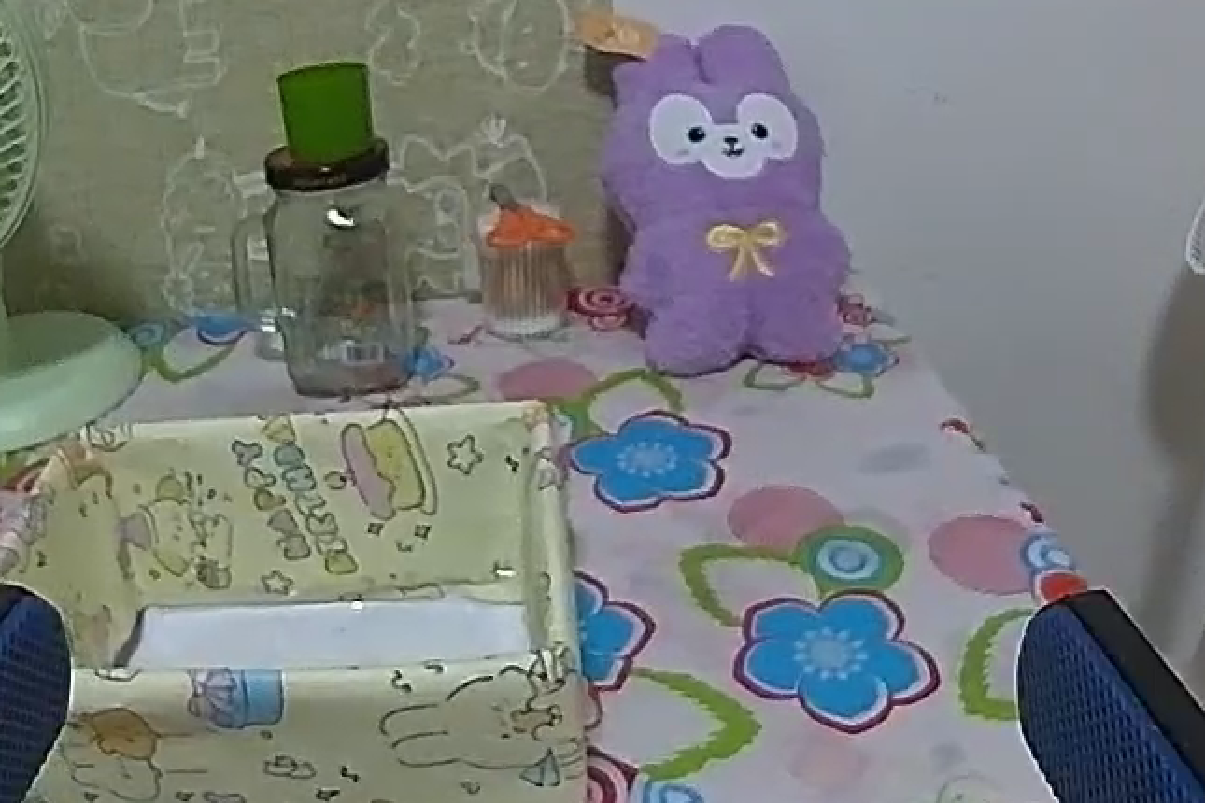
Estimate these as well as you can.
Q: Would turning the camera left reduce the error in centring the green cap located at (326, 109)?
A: Yes
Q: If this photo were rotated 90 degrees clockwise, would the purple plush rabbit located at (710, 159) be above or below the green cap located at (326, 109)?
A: Below
